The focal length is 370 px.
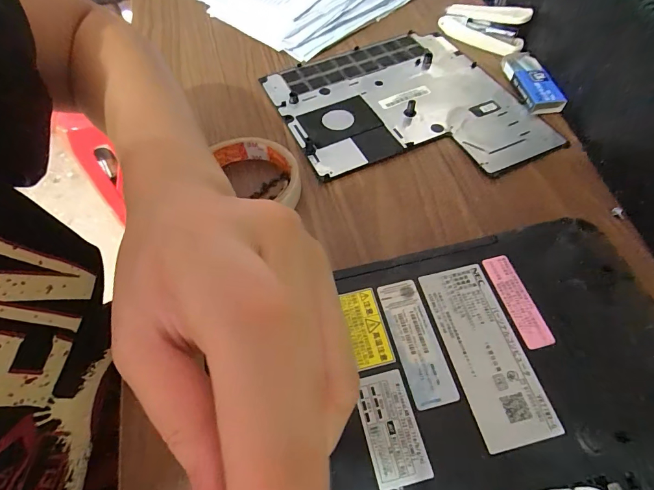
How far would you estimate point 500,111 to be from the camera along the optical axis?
34.7cm

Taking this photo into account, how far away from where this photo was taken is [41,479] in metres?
0.18

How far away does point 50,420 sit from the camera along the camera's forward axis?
0.622 feet

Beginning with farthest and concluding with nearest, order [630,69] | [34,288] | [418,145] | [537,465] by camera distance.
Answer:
[630,69], [418,145], [34,288], [537,465]

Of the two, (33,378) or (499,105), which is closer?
(33,378)

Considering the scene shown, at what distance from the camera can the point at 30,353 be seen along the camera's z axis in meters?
0.18

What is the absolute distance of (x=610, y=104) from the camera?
1.318 ft

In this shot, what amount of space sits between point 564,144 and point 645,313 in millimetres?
174

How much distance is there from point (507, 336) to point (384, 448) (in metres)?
0.09

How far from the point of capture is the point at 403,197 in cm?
30.5

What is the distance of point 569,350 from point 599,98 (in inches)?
13.40

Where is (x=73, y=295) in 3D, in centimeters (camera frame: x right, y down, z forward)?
(-14.9, 3.0, 21.5)

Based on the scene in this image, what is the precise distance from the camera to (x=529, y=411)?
0.18 meters

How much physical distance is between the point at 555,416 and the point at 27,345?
26.5cm

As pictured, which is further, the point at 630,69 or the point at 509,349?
the point at 630,69

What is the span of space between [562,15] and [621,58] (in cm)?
7.8

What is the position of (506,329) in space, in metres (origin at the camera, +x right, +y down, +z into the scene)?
(0.100, 0.047, 0.205)

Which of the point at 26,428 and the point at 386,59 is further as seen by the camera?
the point at 386,59

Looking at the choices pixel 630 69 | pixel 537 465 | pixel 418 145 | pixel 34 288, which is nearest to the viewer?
pixel 537 465

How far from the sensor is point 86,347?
0.21 meters

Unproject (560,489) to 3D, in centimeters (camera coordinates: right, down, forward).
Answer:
(10.8, 11.3, 16.9)

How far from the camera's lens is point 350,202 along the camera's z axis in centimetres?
30.2

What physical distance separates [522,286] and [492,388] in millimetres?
65
